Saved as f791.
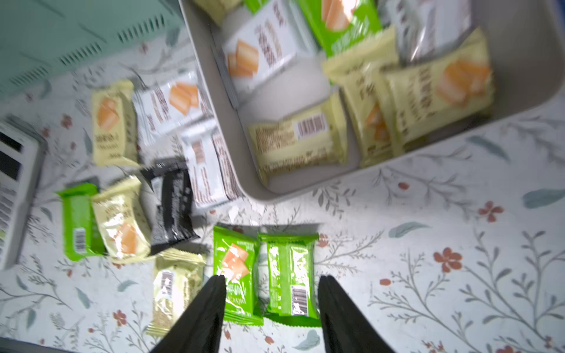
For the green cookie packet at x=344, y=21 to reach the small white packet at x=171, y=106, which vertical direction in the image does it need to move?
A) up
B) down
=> B
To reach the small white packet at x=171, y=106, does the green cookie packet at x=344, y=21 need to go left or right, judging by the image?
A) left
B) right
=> A
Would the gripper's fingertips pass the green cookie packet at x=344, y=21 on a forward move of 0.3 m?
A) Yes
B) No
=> A
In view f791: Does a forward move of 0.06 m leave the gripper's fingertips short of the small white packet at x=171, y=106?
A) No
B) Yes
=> B
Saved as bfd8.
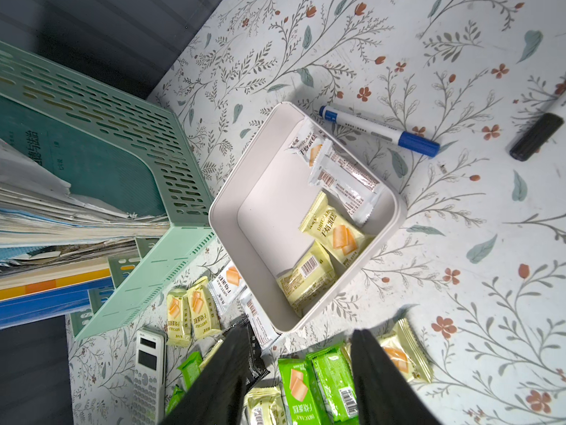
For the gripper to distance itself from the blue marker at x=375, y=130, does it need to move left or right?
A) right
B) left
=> B
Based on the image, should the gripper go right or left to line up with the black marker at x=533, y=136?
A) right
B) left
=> A
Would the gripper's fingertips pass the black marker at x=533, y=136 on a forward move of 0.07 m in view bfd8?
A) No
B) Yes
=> A
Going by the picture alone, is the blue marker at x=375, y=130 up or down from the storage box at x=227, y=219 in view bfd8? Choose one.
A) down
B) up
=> B
